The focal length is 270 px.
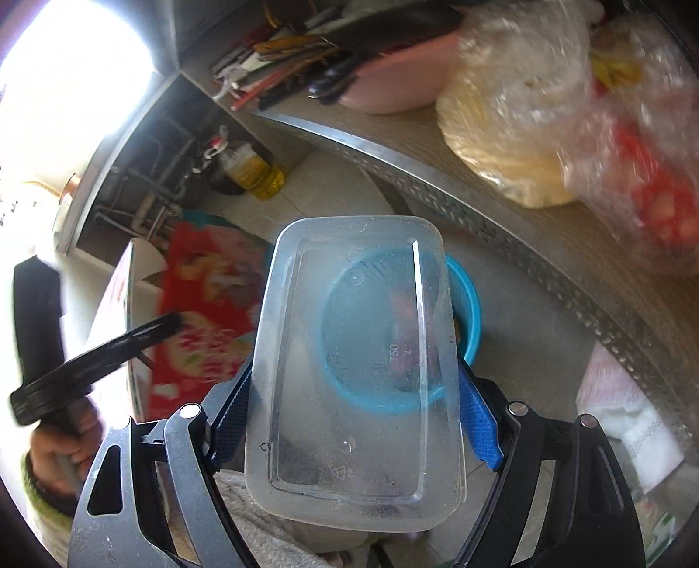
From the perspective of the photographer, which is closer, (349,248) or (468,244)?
(349,248)

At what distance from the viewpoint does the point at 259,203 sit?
107.1 cm

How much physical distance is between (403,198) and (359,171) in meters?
0.289

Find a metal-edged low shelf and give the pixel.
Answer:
(437, 183)

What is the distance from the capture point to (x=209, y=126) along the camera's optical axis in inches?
42.50

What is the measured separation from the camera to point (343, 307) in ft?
0.362

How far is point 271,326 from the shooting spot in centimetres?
10.7

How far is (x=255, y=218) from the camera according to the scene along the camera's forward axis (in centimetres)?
103.6

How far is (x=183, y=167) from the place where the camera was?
1.152m

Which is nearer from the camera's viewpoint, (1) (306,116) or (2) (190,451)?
(2) (190,451)

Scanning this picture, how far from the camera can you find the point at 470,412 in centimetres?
8.2

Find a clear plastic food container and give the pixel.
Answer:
(349, 419)

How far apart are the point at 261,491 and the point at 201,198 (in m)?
1.709

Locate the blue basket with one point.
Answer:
(469, 306)

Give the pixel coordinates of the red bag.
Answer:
(205, 296)

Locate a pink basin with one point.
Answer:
[392,83]

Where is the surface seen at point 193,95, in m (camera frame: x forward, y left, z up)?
(0.907, 0.831, 0.972)

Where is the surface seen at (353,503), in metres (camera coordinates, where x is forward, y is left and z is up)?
(0.077, 0.002, -0.081)

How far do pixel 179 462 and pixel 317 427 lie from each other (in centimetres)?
5.7

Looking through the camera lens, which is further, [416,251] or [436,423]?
[416,251]

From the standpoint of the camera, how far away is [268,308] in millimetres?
111

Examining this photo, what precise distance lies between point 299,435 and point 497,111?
0.262m
